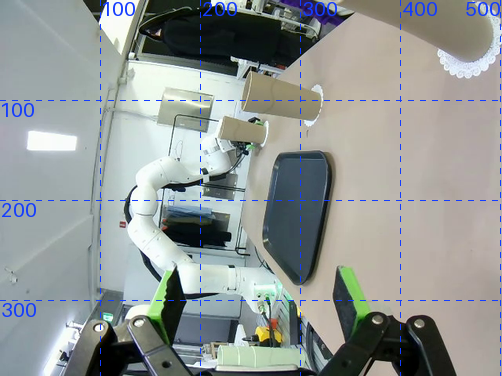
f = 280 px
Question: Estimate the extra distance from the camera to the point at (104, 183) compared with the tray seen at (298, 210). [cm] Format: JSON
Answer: {"estimate_cm": 350.1}

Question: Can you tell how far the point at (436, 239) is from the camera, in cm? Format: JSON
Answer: {"estimate_cm": 24.7}

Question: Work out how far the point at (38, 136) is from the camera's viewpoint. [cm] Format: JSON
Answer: {"estimate_cm": 209.2}

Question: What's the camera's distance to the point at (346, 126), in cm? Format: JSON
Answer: {"estimate_cm": 45.2}

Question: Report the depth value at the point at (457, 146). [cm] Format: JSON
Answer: {"estimate_cm": 23.0}

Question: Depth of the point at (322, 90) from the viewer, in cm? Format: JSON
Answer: {"estimate_cm": 56.1}

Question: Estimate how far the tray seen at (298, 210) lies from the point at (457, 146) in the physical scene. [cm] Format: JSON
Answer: {"estimate_cm": 39.8}

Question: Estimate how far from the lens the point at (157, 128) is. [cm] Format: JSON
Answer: {"estimate_cm": 417.2}

